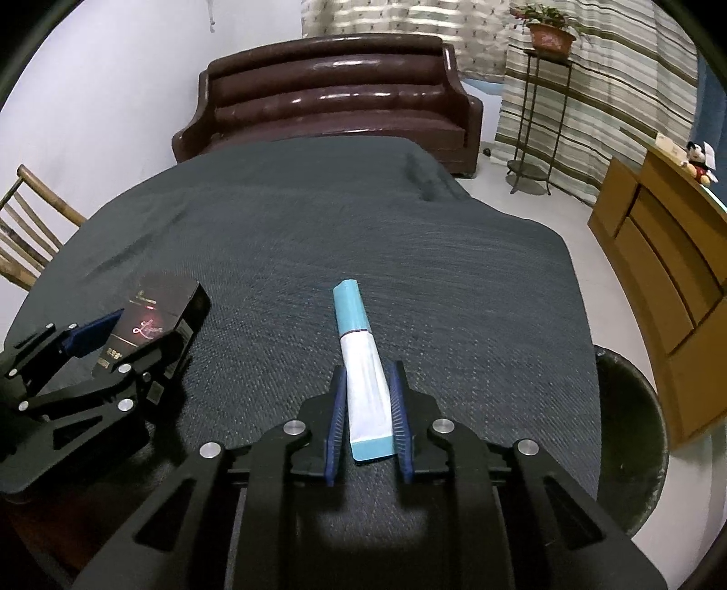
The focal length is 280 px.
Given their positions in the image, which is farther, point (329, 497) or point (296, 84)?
point (296, 84)

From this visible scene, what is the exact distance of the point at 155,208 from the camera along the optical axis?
28.0 centimetres

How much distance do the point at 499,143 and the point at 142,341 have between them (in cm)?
223.6

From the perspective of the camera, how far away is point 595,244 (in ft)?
3.659

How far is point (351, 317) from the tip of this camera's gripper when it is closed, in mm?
34

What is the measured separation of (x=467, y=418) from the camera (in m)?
0.116

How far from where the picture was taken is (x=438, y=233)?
202mm

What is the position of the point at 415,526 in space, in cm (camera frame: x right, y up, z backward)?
(1.9, -8.9, -8.6)

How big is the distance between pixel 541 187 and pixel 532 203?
264mm

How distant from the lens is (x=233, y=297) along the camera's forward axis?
0.171 m

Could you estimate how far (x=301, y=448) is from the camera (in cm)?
6.9

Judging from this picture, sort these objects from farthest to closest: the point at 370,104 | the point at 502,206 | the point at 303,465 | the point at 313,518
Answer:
the point at 370,104
the point at 502,206
the point at 313,518
the point at 303,465

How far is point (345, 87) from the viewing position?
4.831 ft

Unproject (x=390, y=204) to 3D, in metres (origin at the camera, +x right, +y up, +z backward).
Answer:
(0.019, 0.088, -0.231)

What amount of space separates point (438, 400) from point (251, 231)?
19.6 centimetres

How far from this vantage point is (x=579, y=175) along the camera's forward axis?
51.55 inches

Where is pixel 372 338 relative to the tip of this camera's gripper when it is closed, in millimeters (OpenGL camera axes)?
(1, 21, -4)

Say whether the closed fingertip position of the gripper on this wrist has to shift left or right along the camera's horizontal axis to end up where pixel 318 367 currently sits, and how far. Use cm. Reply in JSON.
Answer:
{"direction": "left", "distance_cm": 2.7}

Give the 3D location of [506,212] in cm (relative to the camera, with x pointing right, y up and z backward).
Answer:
(72.4, 49.3, -128.7)

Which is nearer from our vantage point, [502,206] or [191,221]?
[191,221]

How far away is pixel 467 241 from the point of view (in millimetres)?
194

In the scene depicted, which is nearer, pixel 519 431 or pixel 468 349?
pixel 519 431

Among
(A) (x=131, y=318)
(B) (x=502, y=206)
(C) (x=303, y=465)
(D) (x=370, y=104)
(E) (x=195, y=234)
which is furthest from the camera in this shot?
(D) (x=370, y=104)

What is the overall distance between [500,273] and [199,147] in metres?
1.901

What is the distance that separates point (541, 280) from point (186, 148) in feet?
6.050

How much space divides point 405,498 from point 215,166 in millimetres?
524

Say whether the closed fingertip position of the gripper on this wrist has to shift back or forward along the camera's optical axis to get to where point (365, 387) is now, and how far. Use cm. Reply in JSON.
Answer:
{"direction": "back", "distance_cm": 2.0}
